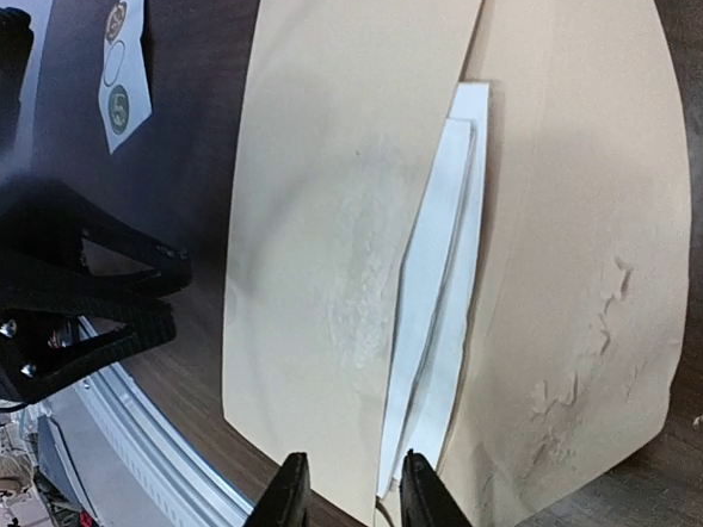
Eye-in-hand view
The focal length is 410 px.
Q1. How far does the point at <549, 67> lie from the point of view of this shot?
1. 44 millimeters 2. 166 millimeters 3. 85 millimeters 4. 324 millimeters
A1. 3

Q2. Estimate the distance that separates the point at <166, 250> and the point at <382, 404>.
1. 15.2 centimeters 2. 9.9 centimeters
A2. 2

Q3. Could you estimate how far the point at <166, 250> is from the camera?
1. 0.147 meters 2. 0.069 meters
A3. 1

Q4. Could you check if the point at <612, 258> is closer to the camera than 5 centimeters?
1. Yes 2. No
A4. 2

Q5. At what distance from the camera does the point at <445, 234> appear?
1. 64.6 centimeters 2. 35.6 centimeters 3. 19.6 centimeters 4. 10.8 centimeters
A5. 4

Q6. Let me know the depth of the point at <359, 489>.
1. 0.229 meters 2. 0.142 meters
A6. 2

